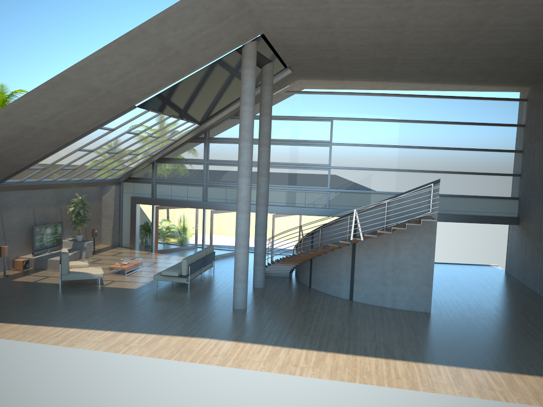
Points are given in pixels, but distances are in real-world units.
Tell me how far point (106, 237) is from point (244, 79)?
481 inches

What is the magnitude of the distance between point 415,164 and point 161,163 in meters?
10.3

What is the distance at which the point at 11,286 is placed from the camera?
13.6 m

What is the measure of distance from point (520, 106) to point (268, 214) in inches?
902

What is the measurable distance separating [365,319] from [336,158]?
25.1 feet

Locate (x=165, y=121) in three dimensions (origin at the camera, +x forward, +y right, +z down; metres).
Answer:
(15.06, -3.41, -2.62)

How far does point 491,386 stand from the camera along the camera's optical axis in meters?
8.46

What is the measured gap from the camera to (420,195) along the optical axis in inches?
497

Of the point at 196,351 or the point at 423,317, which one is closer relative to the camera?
the point at 196,351

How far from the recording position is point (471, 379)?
8.68m

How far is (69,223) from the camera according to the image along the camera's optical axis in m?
18.7

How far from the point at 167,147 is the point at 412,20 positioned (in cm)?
1087

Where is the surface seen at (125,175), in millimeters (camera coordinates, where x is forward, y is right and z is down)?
(19582, -6061, -1159)

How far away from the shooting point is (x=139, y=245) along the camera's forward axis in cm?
2136

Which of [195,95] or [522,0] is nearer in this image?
[522,0]

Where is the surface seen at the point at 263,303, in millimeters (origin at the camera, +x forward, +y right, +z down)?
(13012, -227, 2766)

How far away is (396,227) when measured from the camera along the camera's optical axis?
11.8m

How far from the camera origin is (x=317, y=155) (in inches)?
713

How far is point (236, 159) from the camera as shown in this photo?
18697 millimetres

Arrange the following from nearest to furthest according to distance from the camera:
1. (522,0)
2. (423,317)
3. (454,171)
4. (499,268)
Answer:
1. (522,0)
2. (423,317)
3. (454,171)
4. (499,268)

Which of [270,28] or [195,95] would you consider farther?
[195,95]

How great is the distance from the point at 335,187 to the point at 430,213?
22.8 feet

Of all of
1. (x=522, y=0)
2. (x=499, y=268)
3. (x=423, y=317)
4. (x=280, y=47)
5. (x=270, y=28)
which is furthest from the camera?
(x=499, y=268)
